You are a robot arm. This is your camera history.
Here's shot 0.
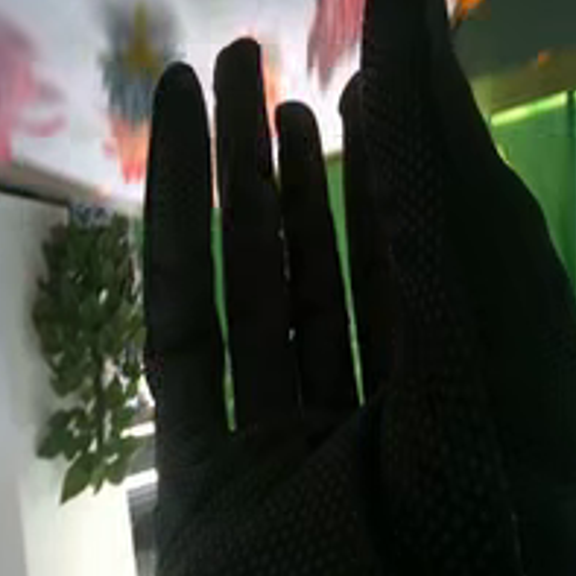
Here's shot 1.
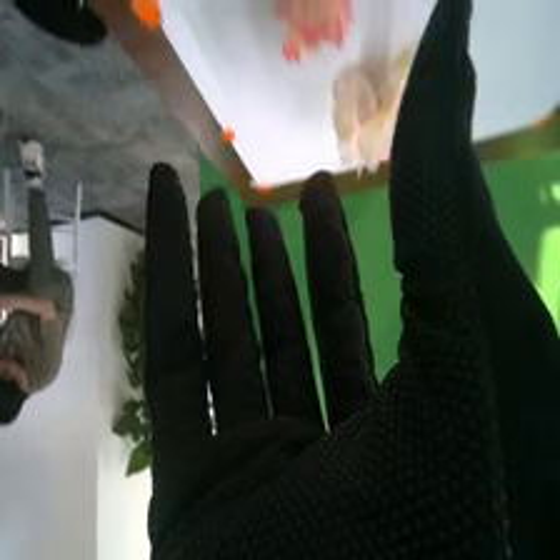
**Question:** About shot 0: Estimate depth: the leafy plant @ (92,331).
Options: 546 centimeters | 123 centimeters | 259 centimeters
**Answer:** 259 centimeters

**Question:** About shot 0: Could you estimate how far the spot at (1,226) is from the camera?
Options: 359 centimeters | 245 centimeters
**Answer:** 245 centimeters

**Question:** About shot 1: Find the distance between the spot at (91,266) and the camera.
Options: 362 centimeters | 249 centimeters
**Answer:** 249 centimeters

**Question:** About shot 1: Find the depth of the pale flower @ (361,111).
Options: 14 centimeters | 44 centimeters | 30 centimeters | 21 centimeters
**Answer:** 21 centimeters

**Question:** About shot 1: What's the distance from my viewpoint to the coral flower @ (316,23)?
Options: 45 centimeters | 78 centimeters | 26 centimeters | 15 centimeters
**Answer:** 15 centimeters

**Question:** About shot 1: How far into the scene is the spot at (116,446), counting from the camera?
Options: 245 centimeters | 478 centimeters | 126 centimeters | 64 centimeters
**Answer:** 245 centimeters

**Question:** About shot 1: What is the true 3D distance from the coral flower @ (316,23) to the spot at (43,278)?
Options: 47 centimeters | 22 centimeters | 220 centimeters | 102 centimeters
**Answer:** 220 centimeters

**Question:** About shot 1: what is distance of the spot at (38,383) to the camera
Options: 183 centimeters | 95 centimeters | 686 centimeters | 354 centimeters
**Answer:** 183 centimeters

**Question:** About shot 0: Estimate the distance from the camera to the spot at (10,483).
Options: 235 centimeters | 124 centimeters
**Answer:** 235 centimeters

